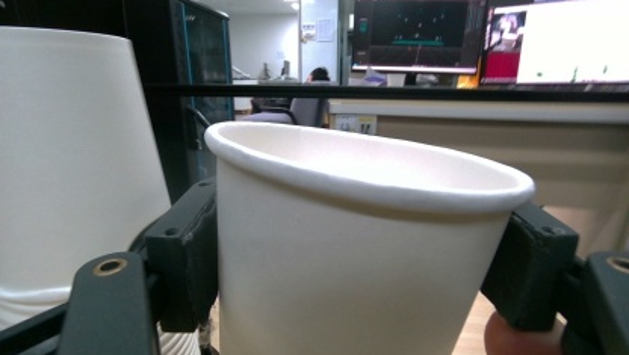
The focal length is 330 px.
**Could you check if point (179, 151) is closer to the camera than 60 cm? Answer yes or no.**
no

